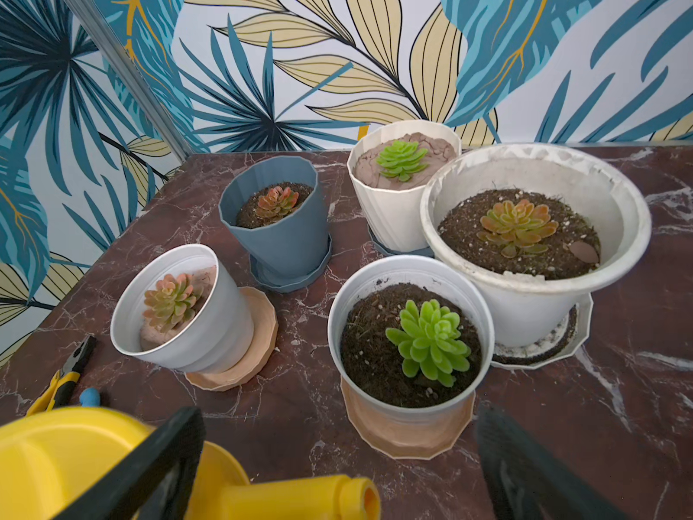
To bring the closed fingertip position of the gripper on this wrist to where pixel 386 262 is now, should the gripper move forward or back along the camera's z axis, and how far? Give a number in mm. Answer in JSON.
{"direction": "forward", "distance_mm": 186}

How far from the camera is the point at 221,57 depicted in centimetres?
57.2

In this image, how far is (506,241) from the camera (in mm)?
272

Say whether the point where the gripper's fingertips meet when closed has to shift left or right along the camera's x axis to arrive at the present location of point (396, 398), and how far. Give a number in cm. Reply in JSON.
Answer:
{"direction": "right", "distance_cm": 4.2}

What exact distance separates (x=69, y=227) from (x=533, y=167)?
0.813 meters

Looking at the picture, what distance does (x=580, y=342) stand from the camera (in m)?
0.303

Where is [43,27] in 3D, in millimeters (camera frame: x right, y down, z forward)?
(-559, -398, 513)

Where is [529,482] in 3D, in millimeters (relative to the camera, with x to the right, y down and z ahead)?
(45, 51, 74)

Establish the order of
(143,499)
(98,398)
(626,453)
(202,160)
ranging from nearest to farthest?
1. (143,499)
2. (626,453)
3. (98,398)
4. (202,160)

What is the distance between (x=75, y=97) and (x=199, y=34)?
285 millimetres

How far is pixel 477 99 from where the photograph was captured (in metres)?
0.502

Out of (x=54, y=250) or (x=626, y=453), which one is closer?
(x=626, y=453)

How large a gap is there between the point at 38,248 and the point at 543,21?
92.1 cm

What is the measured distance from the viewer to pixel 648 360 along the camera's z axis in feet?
0.964

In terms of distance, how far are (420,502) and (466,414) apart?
0.274 ft

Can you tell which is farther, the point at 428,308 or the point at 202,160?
the point at 202,160

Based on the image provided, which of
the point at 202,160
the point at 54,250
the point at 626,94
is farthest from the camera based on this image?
the point at 202,160

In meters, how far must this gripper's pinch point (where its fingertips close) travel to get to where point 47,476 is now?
0.107

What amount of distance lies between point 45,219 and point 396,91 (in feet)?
2.318

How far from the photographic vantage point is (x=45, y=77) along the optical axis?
0.524m

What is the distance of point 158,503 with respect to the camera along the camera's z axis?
78 millimetres

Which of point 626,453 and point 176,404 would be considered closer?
point 626,453

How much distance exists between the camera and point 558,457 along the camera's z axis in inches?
10.47

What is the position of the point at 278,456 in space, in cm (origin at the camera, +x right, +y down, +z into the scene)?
(-7.2, 19.4, 31.1)

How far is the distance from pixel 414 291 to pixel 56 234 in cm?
70.5

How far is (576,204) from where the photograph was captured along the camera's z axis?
0.942ft

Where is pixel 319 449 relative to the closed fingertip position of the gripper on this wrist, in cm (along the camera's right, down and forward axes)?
(-2.7, 13.4, 21.1)
